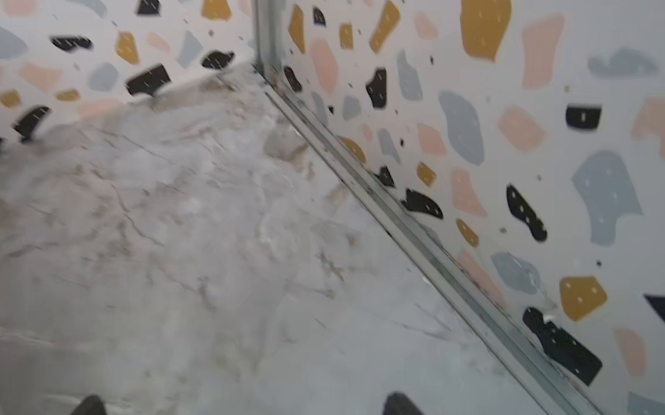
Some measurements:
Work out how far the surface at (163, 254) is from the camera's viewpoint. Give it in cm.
I'd estimate 32.8 centimetres.
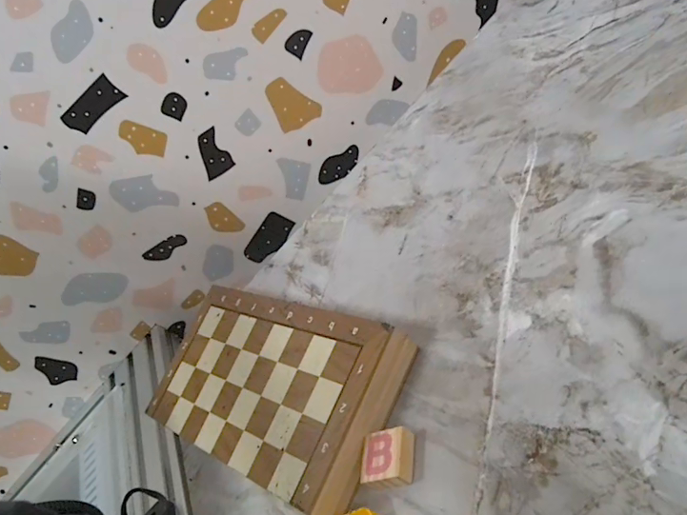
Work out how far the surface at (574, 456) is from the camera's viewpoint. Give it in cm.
I'd estimate 30.7 centimetres.
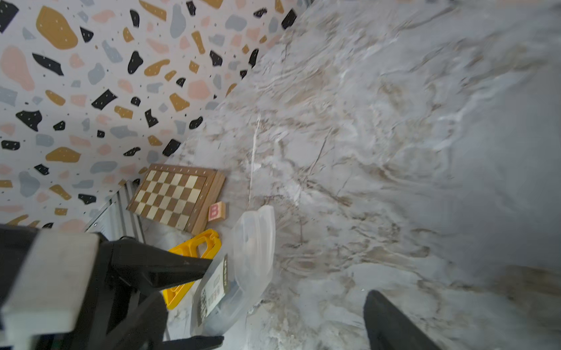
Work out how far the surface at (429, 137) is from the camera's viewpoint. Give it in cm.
I'd estimate 31.8 centimetres.
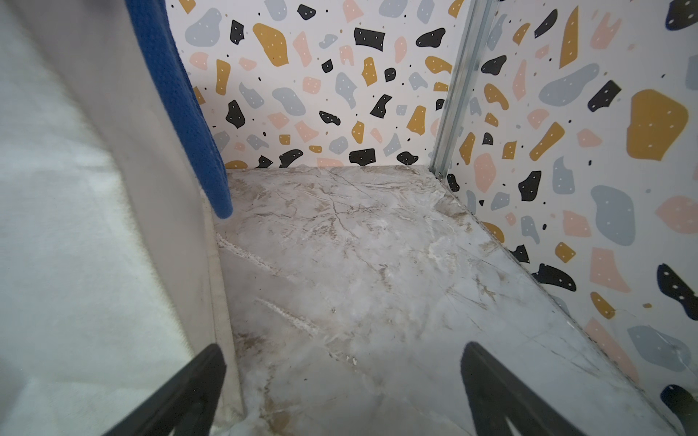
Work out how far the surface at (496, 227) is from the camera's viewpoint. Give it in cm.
I'd estimate 40.6 centimetres.
